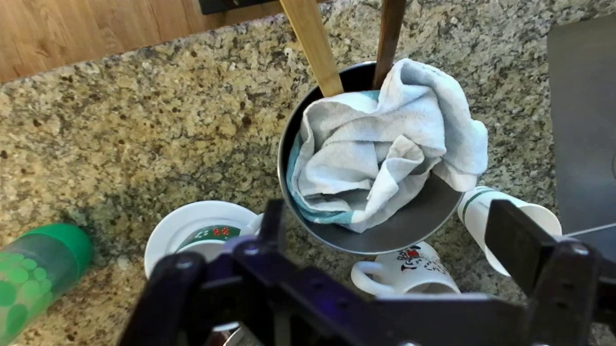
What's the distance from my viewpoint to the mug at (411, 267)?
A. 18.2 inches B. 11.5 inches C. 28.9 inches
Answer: A.
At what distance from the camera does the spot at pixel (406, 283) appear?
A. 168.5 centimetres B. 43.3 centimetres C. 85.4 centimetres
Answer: B.
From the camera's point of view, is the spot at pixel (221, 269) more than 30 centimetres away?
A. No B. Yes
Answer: A.
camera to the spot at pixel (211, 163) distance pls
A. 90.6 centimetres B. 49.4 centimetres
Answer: B.
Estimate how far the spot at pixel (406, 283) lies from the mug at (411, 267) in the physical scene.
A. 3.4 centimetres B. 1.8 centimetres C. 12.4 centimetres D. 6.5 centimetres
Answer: A.
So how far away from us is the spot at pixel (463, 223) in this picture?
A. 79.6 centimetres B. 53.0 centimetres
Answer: B.
